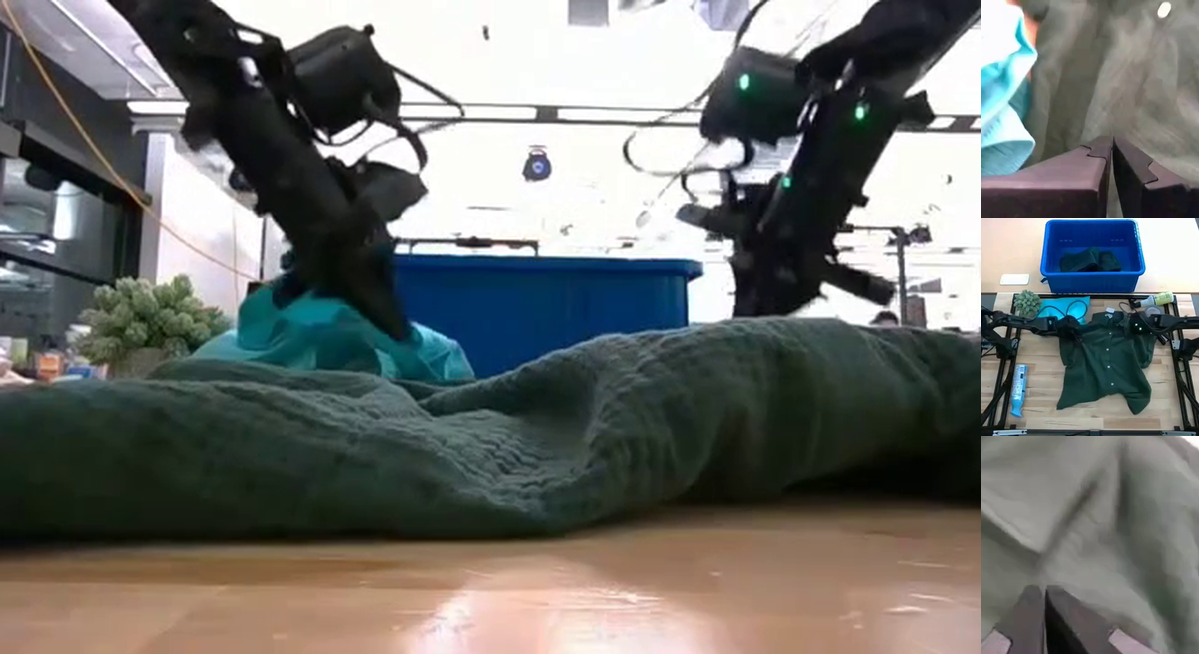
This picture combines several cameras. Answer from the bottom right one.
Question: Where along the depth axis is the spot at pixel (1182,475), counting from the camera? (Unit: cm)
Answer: Depth: 17.6 cm.

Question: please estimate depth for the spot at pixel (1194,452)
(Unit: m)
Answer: Roughly 0.180 m.

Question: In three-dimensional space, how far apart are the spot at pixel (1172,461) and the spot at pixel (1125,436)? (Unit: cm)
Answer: Estimated: 2.7 cm.

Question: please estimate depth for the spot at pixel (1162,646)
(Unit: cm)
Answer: It's about 16.7 cm away.

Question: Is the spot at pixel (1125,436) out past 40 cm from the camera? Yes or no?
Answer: No

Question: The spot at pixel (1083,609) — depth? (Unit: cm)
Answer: 8.5 cm or so.

